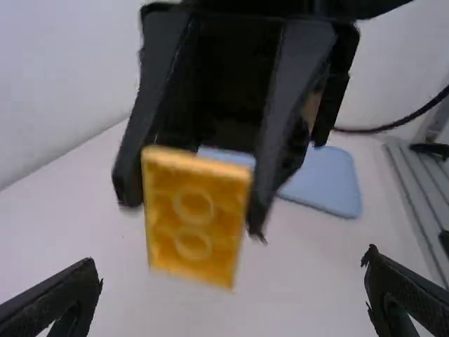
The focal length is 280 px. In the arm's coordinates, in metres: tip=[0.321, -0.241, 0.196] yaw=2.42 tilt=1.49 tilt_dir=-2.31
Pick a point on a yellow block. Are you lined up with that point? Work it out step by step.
Yellow block: pixel (195, 221)
Going straight down, the gripper lands at: (231, 270)
Gap right in the picture ≈ -0.013 m
Gap up in the picture ≈ -0.005 m (as if seen from straight overhead; perspective puts the point's pixel above the landing spot)
Picture right, in the arm's axes = (cos(yaw), sin(yaw)) = (cos(2.42), sin(2.42)) = (-0.751, 0.661)
Picture up, in the arm's axes = (-sin(yaw), cos(yaw)) = (-0.661, -0.751)
Move = gap right × picture right + gap up × picture up = -0.013 × (-0.751, 0.661) + (-0.005) × (-0.661, -0.751) = (0.013, -0.005) m
New position = tip + move = (0.321, -0.241) + (0.013, -0.005) = (0.334, -0.246) m
Length of the move = √(0.013² + (-0.005)²) = 0.014 m
Lined up (within 0.02 m)? 0.014 < 0.02, so yes
